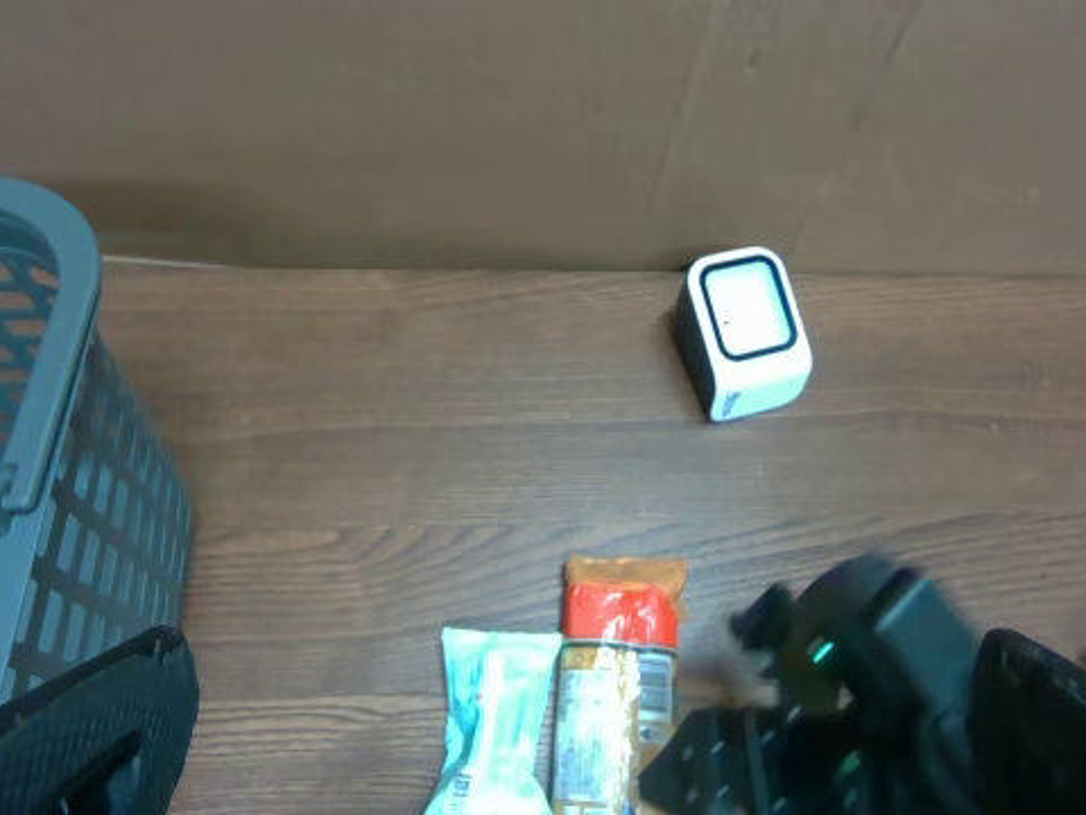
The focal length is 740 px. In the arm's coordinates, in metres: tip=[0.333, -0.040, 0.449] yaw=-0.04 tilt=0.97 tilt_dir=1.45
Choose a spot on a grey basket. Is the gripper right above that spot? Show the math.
Grey basket: pixel (19, 517)
Spot straight below the gripper: (493, 790)
Offset right in the image ≈ -0.205 m
Offset up in the image ≈ 0.088 m
Image right, in the arm's axes = (cos(yaw), sin(yaw)) = (cos(-0.04), sin(-0.04)) = (0.999, -0.040)
Image up, in the arm's axes = (-sin(yaw), cos(yaw)) = (0.040, 0.999)
Move = offset right × image right + offset up × image up = -0.205 × (0.999, -0.040) + 0.088 × (0.040, 0.999) = (-0.201, 0.096) m
Target = tip + move = (0.333, -0.040) + (-0.201, 0.096) = (0.132, 0.056) m
Length of the move = √((-0.201)² + 0.096²) = 0.223 m
Lined up (within 0.02 m)? 0.223 ≥ 0.02, so no
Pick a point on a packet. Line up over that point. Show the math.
Packet: pixel (496, 664)
Spot straight below the gripper: (493, 790)
Offset right in the image ≈ -0.003 m
Offset up in the image ≈ 0.079 m
Image right, in the arm's axes = (cos(yaw), sin(yaw)) = (cos(-0.04), sin(-0.04)) = (0.999, -0.040)
Image up, in the arm's axes = (-sin(yaw), cos(yaw)) = (0.040, 0.999)
Move = offset right × image right + offset up × image up = -0.003 × (0.999, -0.040) + 0.079 × (0.040, 0.999) = (0.000, 0.079) m
Target = tip + move = (0.333, -0.040) + (0.000, 0.079) = (0.333, 0.039) m
Length of the move = √(0.000² + 0.079²) = 0.079 m
Lined up before the move (within 0.02 m)? 0.079 ≥ 0.02, so no
